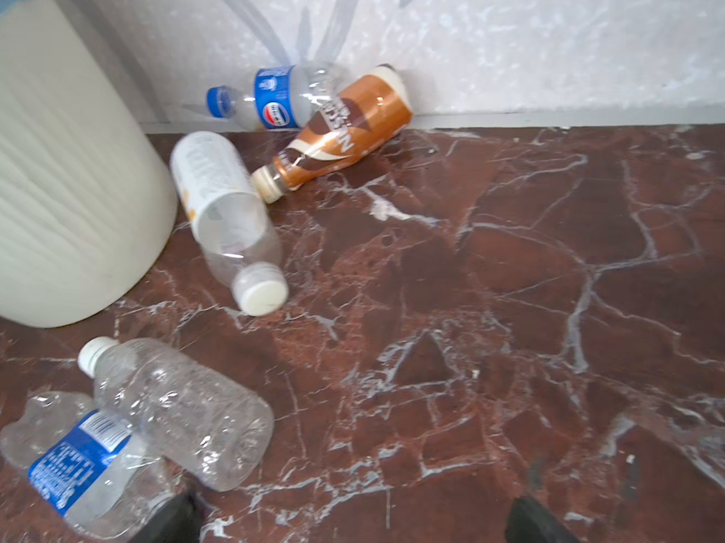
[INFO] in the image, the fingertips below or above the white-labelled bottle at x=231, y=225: below
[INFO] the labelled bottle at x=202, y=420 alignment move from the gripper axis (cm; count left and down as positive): (9.1, 8.3)
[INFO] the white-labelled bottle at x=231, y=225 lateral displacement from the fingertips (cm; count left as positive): 9.1
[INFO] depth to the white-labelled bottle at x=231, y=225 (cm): 30.3
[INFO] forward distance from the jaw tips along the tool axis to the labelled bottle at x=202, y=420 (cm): 11.9
